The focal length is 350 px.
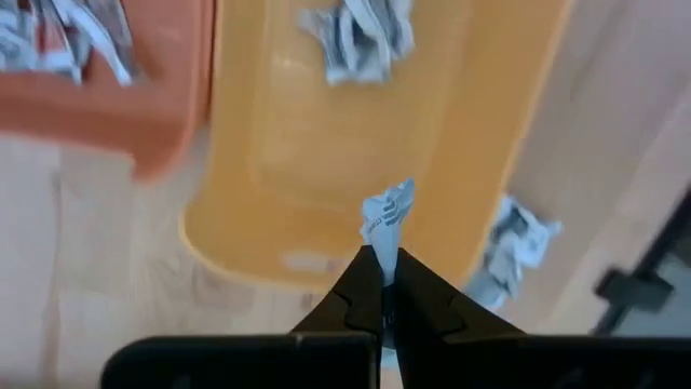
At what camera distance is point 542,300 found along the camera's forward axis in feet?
0.877

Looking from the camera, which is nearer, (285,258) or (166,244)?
(285,258)

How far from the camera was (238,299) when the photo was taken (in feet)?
0.862

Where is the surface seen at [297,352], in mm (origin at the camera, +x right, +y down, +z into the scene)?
(-5, 15, 35)

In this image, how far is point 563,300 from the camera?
268 mm

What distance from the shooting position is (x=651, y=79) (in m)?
0.209

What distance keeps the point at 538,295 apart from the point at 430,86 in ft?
0.590

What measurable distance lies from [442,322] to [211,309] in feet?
0.806

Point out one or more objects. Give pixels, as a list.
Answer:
- sachet (387, 213)

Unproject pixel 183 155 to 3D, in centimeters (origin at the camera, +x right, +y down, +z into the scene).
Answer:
(-6.8, -1.8, 14.4)

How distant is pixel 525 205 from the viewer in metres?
0.238

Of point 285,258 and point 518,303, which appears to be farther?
point 518,303

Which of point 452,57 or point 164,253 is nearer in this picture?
point 452,57

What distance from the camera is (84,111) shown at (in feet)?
0.660

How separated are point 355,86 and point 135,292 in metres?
0.219

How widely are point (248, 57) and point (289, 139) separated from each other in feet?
0.169

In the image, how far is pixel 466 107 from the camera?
7.68 inches

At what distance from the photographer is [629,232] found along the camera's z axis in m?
0.247
